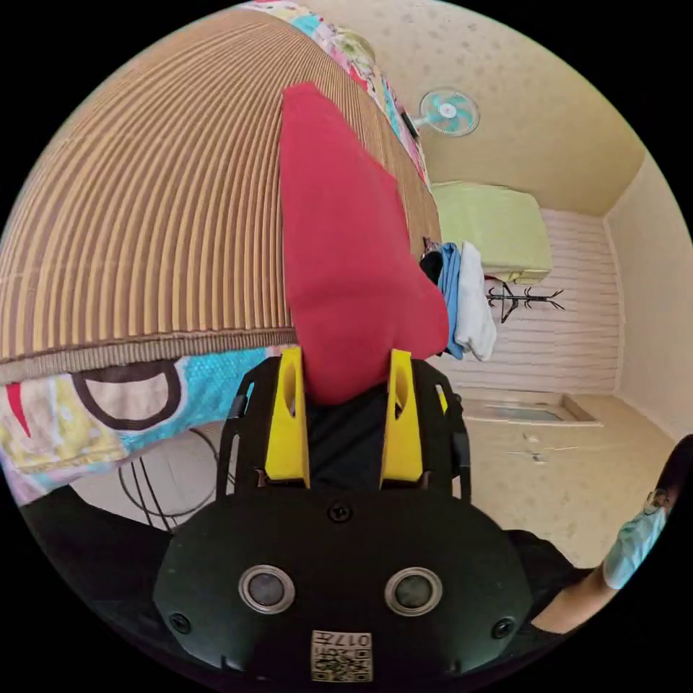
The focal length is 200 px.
Operator: camera to the surface at x=495, y=381 distance pls
I need it in centimetres. Roughly is fine.
Robot: about 225 cm
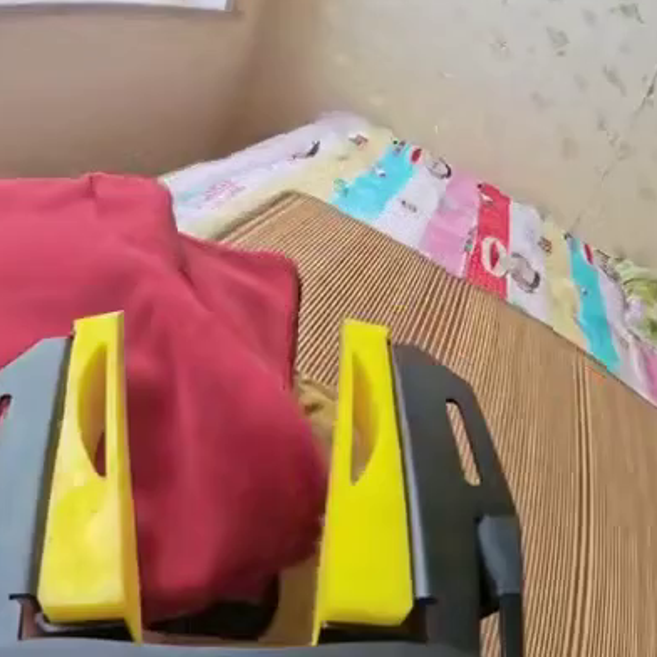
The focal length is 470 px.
Operator: camera to the surface at x=463, y=64 distance pls
I need it in centimetres. Roughly is fine.
Robot: about 151 cm
